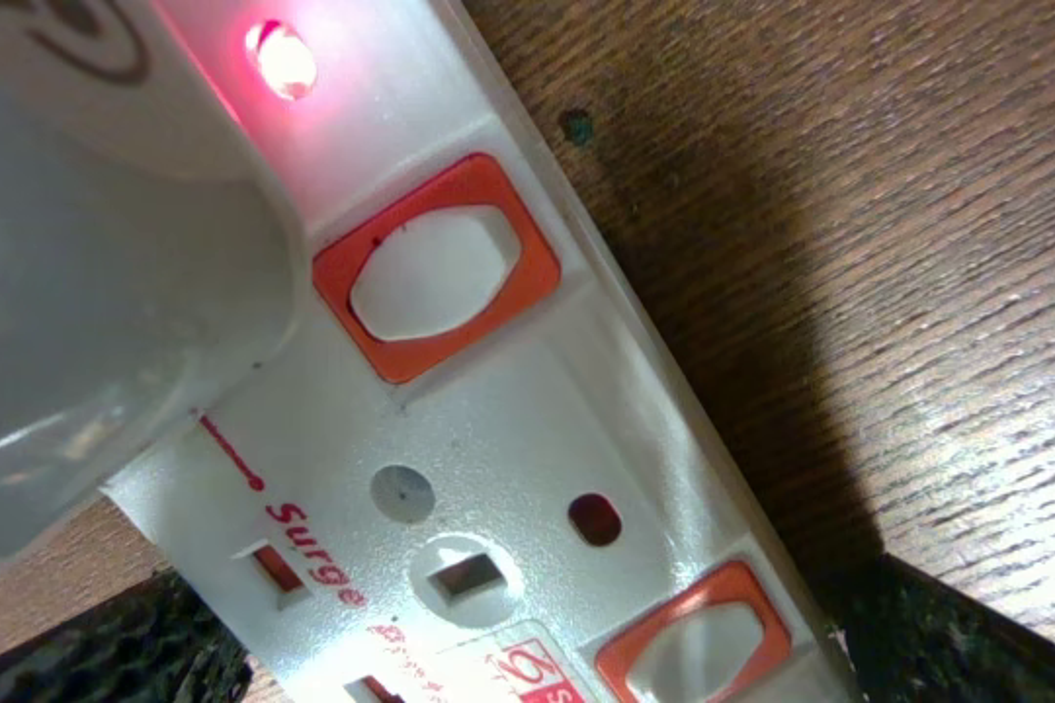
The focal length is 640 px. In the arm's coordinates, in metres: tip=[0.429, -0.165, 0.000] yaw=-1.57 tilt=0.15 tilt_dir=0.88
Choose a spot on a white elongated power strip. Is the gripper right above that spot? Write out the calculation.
White elongated power strip: pixel (452, 514)
Going straight down, the gripper lands at: (555, 582)
Error right in the image ≈ -0.010 m
Error up in the image ≈ 0.024 m
Image right, in the arm's axes = (cos(yaw), sin(yaw)) = (cos(-1.57), sin(-1.57)) = (0.001, -1.000)
Image up, in the arm's axes = (-sin(yaw), cos(yaw)) = (1.000, 0.001)
Move = error right × image right + error up × image up = -0.010 × (0.001, -1.000) + 0.024 × (1.000, 0.001) = (0.024, 0.010) m
Target = tip + move = (0.429, -0.165) + (0.024, 0.010) = (0.453, -0.155) m
Distance to move = √(0.024² + 0.010²) = 0.026 m
Lined up (within 0.02 m)? 0.026 ≥ 0.02, so no
